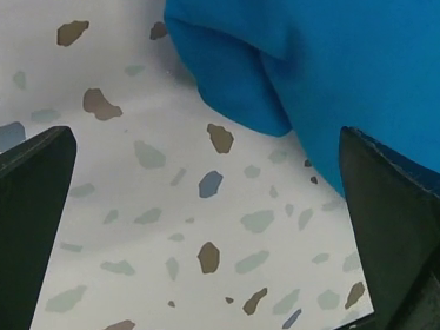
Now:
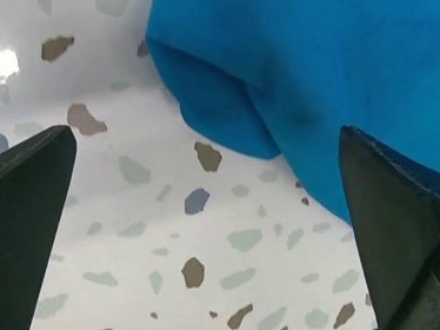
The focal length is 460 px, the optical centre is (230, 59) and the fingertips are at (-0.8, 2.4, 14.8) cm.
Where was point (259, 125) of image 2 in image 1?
[274, 101]
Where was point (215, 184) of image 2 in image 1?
[228, 166]
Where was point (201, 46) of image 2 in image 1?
[222, 21]
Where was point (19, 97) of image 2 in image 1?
[35, 84]
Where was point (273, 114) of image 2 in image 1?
[289, 86]
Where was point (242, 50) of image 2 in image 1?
[262, 19]
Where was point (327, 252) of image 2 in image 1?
[336, 231]
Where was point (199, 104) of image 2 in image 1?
[217, 81]
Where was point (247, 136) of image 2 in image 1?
[262, 112]
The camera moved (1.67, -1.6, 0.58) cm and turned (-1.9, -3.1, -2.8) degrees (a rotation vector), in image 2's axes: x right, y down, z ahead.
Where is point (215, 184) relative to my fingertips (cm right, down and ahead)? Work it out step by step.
Match in image 1: (228, 166)
Lens distortion: small
Corrected for the turn = (228, 166) rotated by (1.9, 3.1, 2.8) degrees = (248, 151)
Parallax in x = 248 - 215 = 33 px
Pixels from centre = 248 - 230 = 18 px
Depth = (focal length * move right - pixels from centre * move ahead) / parallax = (460 * 1.67 - 18 * 0.58) / 33 = (768.2 - 10.44) / 33 = 757.76 / 33 = 23.0 cm
Right of the camera = (x - centre x) * depth / focal length = (215 - 230) * 23.0 / 460 = -0.8 cm
Down from the camera = (y - centre y) * depth / focal length = (184 - 59) * 23.0 / 460 = 6.2 cm
From the fingertips = (right, down, depth) - fingertips = (-0.8, 6.2, 23.0) - (-0.8, 2.4, 14.8) = (0.0, 3.8, 8.2) cm
Between the fingers? no
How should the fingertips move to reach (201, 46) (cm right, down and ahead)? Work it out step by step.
Match in image 1: (222, 21)
Lens distortion: small
Corrected for the turn = (222, 21) rotated by (1.9, 3.1, 2.8) degrees = (249, 6)
Parallax in x = 249 - 201 = 48 px
Pixels from centre = 249 - 230 = 19 px
Depth = (focal length * move right - pixels from centre * move ahead) / parallax = (460 * 1.67 - 19 * 0.58) / 48 = (768.2 - 11.02) / 48 = 757.18 / 48 = 15.8 cm
Right of the camera = (x - centre x) * depth / focal length = (201 - 230) * 15.8 / 460 = -1.0 cm
Down from the camera = (y - centre y) * depth / focal length = (46 - 59) * 15.8 / 460 = -0.4 cm
From the fingertips = (right, down, depth) - fingertips = (-1.0, -0.4, 15.8) - (-0.8, 2.4, 14.8) = (-0.2, -2.8, 1.0) cm
Between the fingers? no
